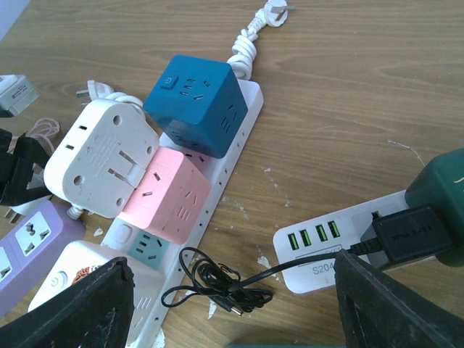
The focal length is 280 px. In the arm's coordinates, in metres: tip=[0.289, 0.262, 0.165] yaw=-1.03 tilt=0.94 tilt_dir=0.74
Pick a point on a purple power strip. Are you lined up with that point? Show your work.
Purple power strip: at (30, 267)
Where the gripper would land, going straight down: (284, 296)
Gap right in the picture ≈ -0.241 m
Gap up in the picture ≈ 0.028 m
Picture right, in the arm's axes = (cos(yaw), sin(yaw)) = (cos(-1.03), sin(-1.03)) = (0.515, -0.857)
Picture up, in the arm's axes = (-sin(yaw), cos(yaw)) = (0.857, 0.515)
Move = gap right * picture right + gap up * picture up = -0.241 * (0.515, -0.857) + 0.028 * (0.857, 0.515) = (-0.100, 0.221) m
New position = tip + move = (0.289, 0.262) + (-0.100, 0.221) = (0.189, 0.483) m
Distance to move = sqrt((-0.100)^2 + 0.221^2) = 0.243 m
Lined up (within 0.02 m)? 0.243 >= 0.02, so no
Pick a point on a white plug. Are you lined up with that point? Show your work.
White plug: at (96, 168)
Where the gripper would land, going straight down: (284, 296)
Gap right in the picture ≈ -0.086 m
Gap up in the picture ≈ 0.062 m
Picture right, in the arm's axes = (cos(yaw), sin(yaw)) = (cos(-1.03), sin(-1.03)) = (0.515, -0.857)
Picture up, in the arm's axes = (-sin(yaw), cos(yaw)) = (0.857, 0.515)
Move = gap right * picture right + gap up * picture up = -0.086 * (0.515, -0.857) + 0.062 * (0.857, 0.515) = (0.009, 0.106) m
New position = tip + move = (0.289, 0.262) + (0.009, 0.106) = (0.298, 0.368) m
Distance to move = sqrt(0.009^2 + 0.106^2) = 0.106 m
Lined up (within 0.02 m)? 0.106 >= 0.02, so no
